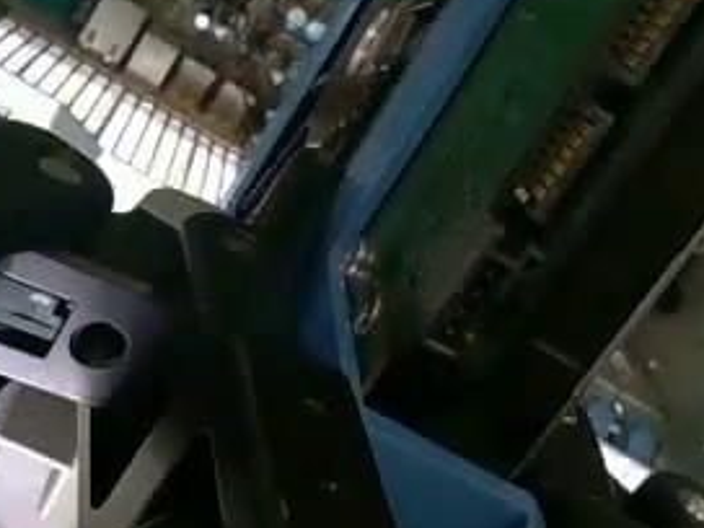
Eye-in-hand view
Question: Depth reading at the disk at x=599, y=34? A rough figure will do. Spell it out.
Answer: eleven centimetres

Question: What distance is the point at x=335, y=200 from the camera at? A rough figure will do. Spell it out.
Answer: fourteen centimetres

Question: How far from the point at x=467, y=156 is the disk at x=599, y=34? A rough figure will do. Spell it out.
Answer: two centimetres

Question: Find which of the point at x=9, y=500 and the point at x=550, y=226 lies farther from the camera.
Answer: the point at x=9, y=500

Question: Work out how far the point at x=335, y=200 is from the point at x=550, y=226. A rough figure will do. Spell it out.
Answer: four centimetres

